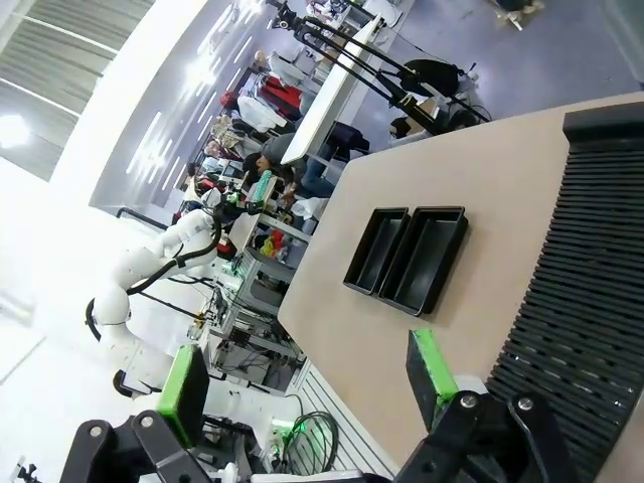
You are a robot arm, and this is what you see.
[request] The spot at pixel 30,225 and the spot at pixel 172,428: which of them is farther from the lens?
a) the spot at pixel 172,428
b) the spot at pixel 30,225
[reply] b
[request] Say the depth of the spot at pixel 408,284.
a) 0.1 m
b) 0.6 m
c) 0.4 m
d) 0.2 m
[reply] b
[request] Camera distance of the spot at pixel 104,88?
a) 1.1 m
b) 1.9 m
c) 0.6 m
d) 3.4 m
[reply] d
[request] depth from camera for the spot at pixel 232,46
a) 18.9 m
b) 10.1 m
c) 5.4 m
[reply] c
